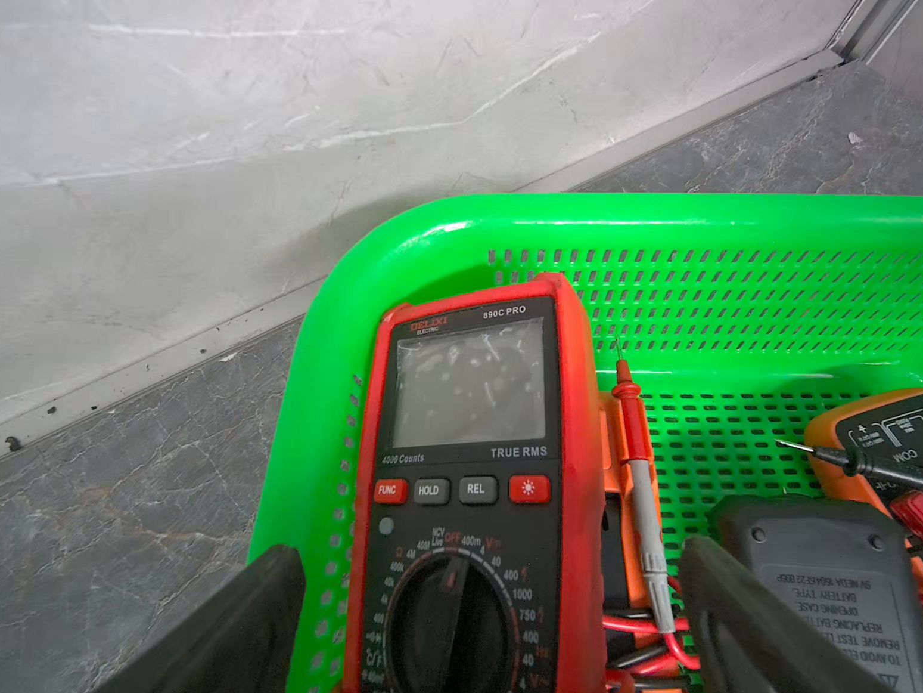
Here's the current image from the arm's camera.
side shift to align with the basket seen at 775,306:
right 5.5 in
claw alignment to the multimeter seen at 477,572:
left 0.1 in, down 0.4 in
forward fingertip travel left to the basket:
4.8 in
